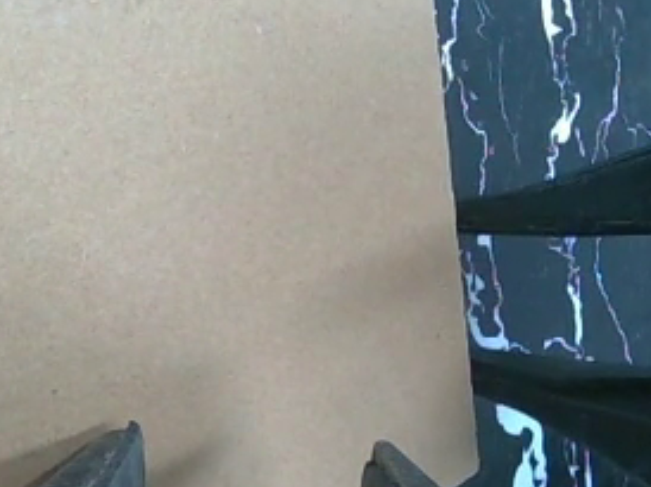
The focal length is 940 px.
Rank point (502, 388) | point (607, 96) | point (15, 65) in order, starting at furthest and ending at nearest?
point (607, 96)
point (502, 388)
point (15, 65)

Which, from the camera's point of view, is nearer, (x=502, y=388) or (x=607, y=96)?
(x=502, y=388)

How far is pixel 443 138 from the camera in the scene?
0.201 metres

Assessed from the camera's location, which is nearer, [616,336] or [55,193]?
[55,193]

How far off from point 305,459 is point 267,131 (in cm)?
6.3

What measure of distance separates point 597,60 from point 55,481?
289mm

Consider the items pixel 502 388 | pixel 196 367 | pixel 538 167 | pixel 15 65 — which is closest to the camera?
pixel 15 65

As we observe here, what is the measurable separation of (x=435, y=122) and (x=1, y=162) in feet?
0.321

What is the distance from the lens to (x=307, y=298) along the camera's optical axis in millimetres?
176

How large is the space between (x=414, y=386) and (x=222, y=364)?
0.055 meters

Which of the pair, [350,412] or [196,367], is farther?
[350,412]

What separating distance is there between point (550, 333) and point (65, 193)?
244 mm

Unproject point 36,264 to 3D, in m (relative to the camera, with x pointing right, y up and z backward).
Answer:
(-0.043, -0.003, -0.136)

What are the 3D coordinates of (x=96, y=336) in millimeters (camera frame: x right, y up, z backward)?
(-36, -15, -144)

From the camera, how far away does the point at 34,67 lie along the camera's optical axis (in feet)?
0.440

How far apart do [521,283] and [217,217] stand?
0.193m

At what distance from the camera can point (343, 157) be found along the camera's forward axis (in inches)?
7.12

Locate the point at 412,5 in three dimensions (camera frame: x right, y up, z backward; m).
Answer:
(0.017, 0.046, -0.191)

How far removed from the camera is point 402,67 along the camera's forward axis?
191 millimetres

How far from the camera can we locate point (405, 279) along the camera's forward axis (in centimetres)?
19.6

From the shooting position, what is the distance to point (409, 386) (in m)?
0.200

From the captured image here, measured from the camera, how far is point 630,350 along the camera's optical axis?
391mm

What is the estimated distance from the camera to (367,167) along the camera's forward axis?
0.609 feet
